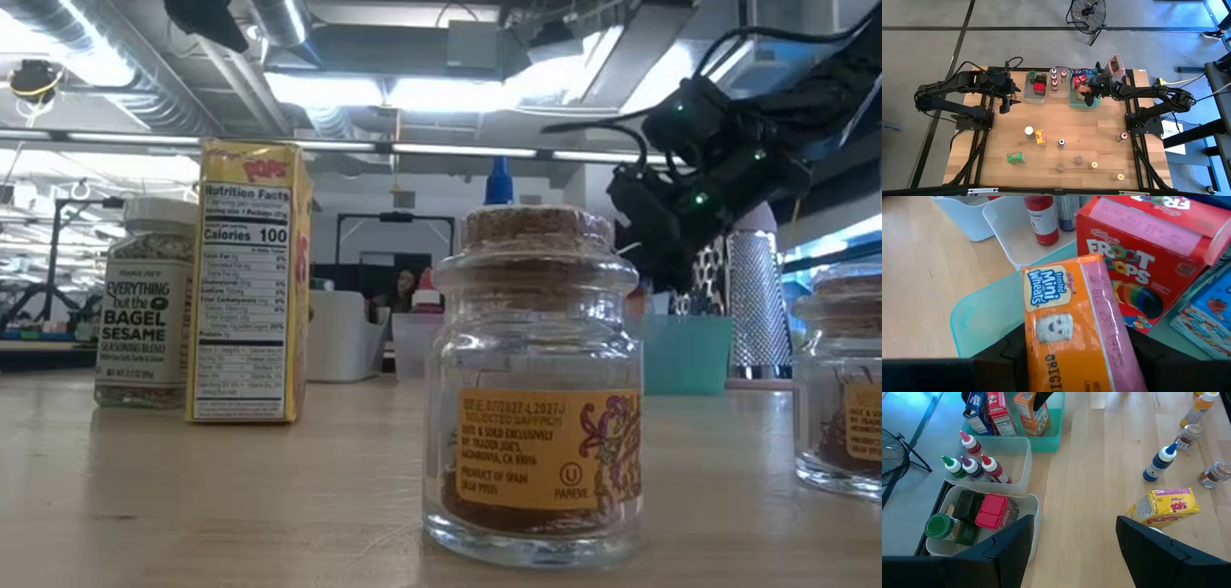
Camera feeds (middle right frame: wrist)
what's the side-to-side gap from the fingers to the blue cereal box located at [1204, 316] right: 10.5 centimetres
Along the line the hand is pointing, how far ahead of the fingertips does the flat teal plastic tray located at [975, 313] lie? 4.4 centimetres
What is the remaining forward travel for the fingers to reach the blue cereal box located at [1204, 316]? 2.6 centimetres
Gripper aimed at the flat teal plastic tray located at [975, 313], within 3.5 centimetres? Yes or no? no
